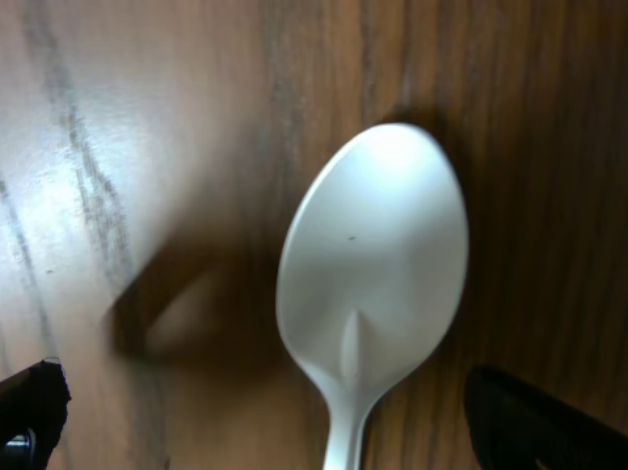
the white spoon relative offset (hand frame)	0.024 m right, then 0.025 m up, then 0.007 m forward.
